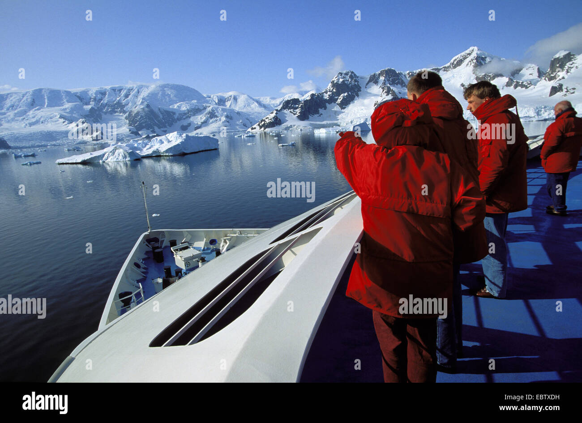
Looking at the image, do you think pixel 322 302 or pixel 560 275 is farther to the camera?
pixel 560 275

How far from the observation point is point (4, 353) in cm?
1178

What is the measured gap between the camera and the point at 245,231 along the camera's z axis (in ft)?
48.8

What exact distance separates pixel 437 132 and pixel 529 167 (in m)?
10.7

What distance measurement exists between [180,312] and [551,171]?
5977 millimetres

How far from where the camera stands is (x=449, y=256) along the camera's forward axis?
154 cm

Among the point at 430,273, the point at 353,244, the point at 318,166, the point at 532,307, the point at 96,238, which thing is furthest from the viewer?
the point at 318,166

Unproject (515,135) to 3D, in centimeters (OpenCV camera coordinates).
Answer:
(190, -64, 258)

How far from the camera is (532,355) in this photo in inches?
91.0

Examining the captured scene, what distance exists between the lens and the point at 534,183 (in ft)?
25.1

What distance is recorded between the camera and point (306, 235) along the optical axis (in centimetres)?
365

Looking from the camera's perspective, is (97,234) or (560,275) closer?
(560,275)

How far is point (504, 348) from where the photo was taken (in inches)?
95.5

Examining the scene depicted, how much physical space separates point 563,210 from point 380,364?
196 inches

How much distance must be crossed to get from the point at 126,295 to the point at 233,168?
38.6 m

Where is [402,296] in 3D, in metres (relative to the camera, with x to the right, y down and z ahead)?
(0.58, 0.44, 1.58)

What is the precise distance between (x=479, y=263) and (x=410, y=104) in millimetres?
3123

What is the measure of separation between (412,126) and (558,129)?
191 inches

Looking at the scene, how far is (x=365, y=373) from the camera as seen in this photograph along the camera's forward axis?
7.44 ft

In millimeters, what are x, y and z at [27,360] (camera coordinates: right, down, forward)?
(-9812, 5545, 11383)

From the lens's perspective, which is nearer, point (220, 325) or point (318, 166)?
point (220, 325)

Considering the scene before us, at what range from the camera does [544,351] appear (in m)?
2.34

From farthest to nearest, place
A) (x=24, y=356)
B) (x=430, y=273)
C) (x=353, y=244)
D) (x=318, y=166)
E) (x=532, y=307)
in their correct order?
(x=318, y=166) > (x=24, y=356) > (x=532, y=307) > (x=353, y=244) > (x=430, y=273)
